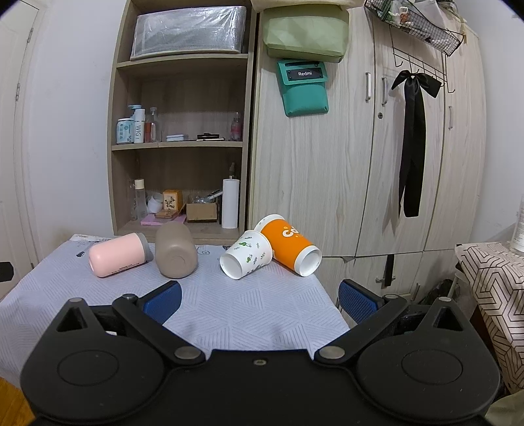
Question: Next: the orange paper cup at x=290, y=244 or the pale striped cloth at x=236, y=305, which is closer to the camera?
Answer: the pale striped cloth

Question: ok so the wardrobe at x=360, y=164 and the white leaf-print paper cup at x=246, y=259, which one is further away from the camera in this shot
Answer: the wardrobe

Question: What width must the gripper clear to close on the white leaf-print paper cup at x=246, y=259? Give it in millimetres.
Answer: 62 millimetres

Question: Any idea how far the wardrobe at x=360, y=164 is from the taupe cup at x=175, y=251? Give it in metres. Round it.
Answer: 0.63 metres

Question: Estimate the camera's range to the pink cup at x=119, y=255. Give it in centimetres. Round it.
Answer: 38 centimetres

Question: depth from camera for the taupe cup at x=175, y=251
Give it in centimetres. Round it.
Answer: 38 centimetres

